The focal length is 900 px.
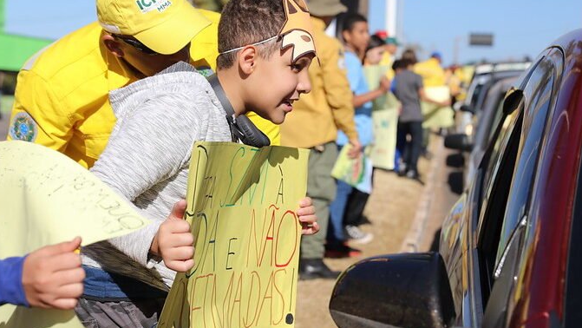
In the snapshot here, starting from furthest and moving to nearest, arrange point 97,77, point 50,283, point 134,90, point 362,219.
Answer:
point 362,219 > point 97,77 > point 134,90 > point 50,283

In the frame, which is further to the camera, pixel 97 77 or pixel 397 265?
pixel 97 77

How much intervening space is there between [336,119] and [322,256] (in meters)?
1.06

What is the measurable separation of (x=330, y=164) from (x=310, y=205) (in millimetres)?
4203

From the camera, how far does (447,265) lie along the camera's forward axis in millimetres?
2892

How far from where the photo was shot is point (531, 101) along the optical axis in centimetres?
270

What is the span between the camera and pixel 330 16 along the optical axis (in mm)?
7521

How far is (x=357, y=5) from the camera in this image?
13445 mm

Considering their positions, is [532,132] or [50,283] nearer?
[50,283]

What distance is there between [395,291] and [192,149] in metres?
0.55

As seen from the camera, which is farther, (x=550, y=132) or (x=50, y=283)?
(x=550, y=132)

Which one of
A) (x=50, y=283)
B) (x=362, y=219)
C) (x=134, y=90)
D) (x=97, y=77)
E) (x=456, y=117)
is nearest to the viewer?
(x=50, y=283)

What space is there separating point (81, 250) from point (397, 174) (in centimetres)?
1278

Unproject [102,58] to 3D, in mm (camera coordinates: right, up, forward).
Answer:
(-643, 360, 3080)

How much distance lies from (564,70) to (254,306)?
1.06 meters

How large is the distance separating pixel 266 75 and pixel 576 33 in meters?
1.01

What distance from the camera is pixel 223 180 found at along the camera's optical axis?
2.22m

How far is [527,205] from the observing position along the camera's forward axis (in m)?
2.00

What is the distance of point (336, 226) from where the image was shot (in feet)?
26.0

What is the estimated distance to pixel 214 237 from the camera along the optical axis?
2237 millimetres

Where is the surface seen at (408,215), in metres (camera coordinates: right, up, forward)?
(1.46, -0.64, 11.21)

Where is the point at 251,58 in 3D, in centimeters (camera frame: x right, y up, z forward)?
(-11, 29, 251)

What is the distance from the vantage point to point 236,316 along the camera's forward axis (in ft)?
7.93
